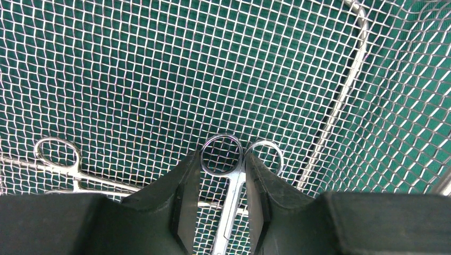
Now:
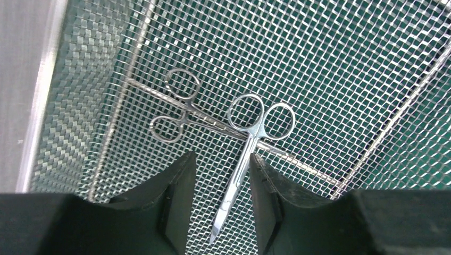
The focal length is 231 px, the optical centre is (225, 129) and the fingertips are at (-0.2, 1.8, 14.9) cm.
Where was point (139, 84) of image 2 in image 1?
[10, 161]
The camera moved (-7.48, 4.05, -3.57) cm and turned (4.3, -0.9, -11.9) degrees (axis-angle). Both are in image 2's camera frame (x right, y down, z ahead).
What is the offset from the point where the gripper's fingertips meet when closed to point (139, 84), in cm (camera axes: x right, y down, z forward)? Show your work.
Same point in image 1: (10, 161)
Lens distortion: small
With the camera's turn undone = (10, 161) rotated by (-4.3, 0.9, 11.9) degrees = (12, 134)
Shift in x = 12 - 139 = -127 px
Pixels from centre = 12 - 225 = -213 px
Depth = (focal length * move right - pixels from centre * move ahead) / shift = (231 * (-7.48) - (-213) * (-3.57)) / (-127) = (-1727.88 - 760.41) / (-127) = -2488.29 / (-127) = 19.6 cm
Right of the camera = (x - centre x) * depth / focal length = (139 - 225) * 19.6 / 231 = -7.3 cm
Down from the camera = (y - centre y) * depth / focal length = (84 - 129) * 19.6 / 231 = -3.8 cm
Offset = (right, down, depth) - fingertips = (-7.3, -3.8, 19.6) - (-0.2, 1.8, 14.9) = (-7.1, -5.6, 4.7) cm
Would the fingertips close on that exact spot? no
